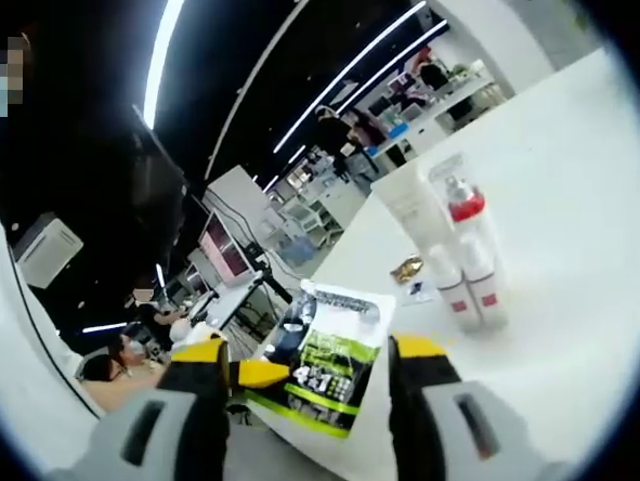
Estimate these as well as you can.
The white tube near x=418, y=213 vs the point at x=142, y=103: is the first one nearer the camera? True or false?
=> true
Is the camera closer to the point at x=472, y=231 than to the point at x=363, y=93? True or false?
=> true
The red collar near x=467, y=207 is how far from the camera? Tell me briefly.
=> 6.8 in from the camera.
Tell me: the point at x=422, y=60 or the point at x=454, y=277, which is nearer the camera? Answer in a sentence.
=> The point at x=454, y=277 is the nearer one.
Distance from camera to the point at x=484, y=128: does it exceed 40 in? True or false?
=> false
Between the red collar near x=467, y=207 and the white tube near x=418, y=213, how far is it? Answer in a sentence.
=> The distance is about 2.0 in.
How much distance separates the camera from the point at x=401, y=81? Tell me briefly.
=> 140.0 in or so.
